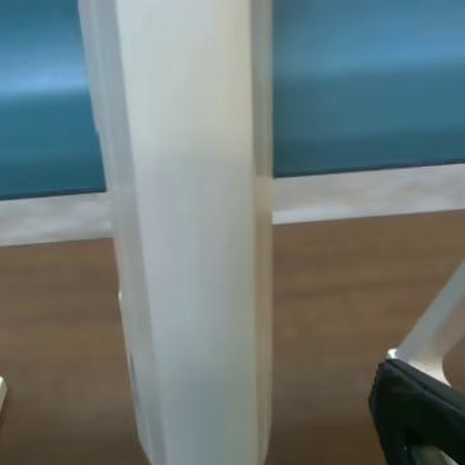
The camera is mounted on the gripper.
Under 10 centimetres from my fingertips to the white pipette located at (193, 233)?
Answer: yep
